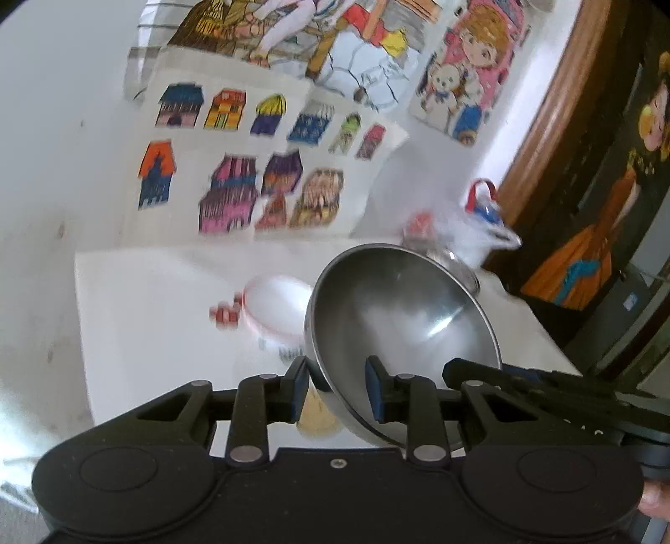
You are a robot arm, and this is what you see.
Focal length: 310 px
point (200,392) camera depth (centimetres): 8.7
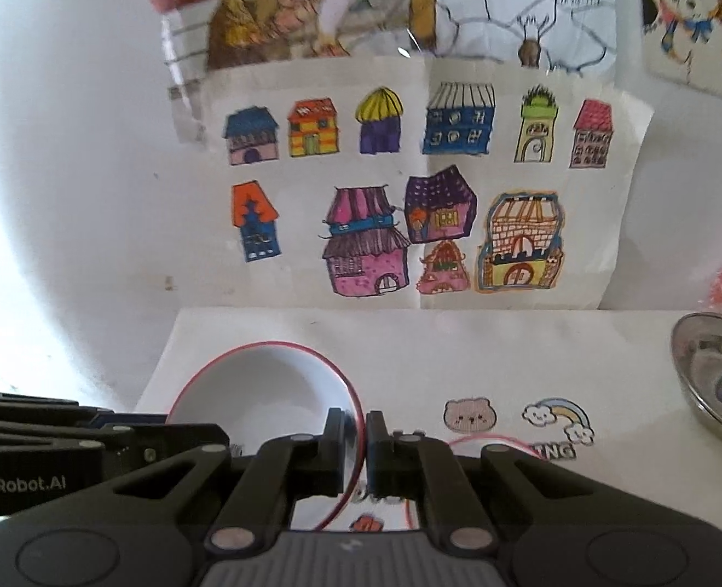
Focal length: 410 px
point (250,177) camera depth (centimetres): 33.4
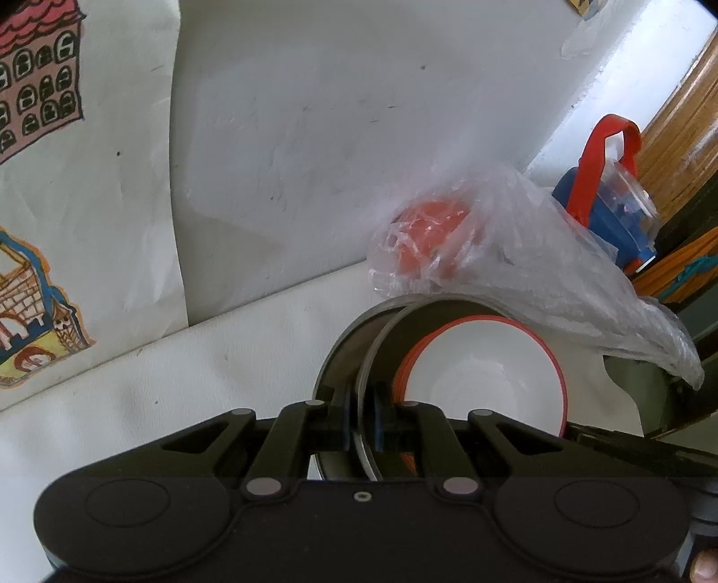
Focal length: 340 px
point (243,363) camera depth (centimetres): 19.1
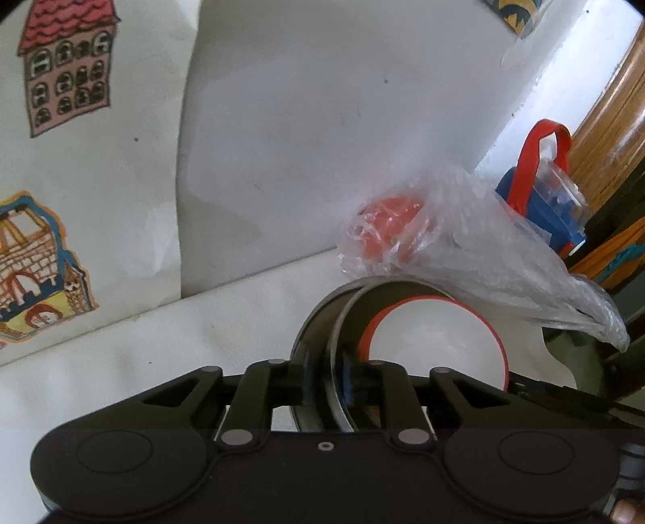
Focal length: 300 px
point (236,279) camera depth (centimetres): 22.4
